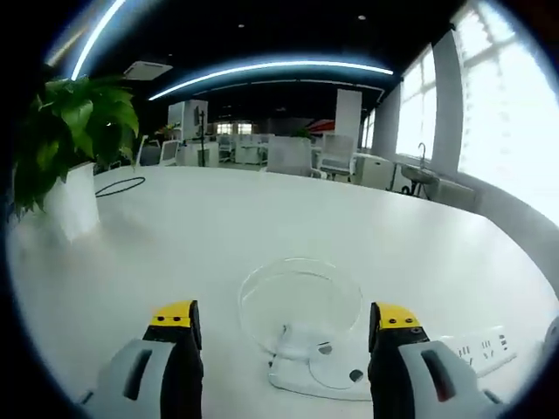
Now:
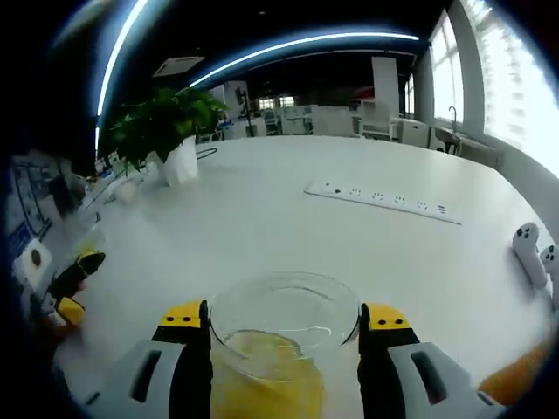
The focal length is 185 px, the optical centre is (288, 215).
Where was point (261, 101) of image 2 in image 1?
[219, 125]
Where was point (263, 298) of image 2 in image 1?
out of view
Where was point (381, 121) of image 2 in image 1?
[342, 156]
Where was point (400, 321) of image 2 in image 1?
on the gripper
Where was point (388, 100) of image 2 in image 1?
[350, 134]
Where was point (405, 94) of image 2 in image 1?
[364, 129]
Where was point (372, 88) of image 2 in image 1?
[333, 121]
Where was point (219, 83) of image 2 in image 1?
[181, 100]
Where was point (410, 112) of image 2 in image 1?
[368, 147]
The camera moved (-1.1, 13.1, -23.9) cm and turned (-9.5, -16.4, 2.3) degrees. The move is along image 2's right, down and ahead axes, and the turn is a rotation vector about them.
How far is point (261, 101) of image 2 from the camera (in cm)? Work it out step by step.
In image 1: (219, 125)
Lens distortion: too large to triangulate
Estimated depth ≈ 448.0 cm
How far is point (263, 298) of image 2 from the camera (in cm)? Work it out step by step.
In image 1: out of view, so can't triangulate
Estimated depth ≈ 15.3 cm
